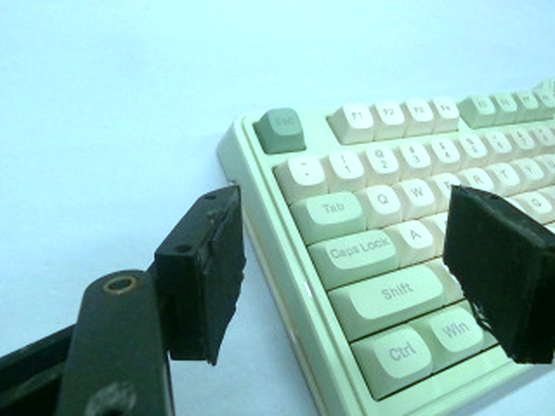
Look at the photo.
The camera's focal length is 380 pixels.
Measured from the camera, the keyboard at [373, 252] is 14 cm away.
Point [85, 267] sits 15 cm from the camera.
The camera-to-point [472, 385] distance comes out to 12 cm.
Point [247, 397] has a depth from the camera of 13 cm.
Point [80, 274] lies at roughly 15 cm from the camera.
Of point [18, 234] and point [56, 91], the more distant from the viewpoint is point [56, 91].
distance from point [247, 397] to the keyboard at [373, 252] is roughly 7 cm
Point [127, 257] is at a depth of 15 cm.
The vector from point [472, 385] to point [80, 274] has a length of 14 cm.
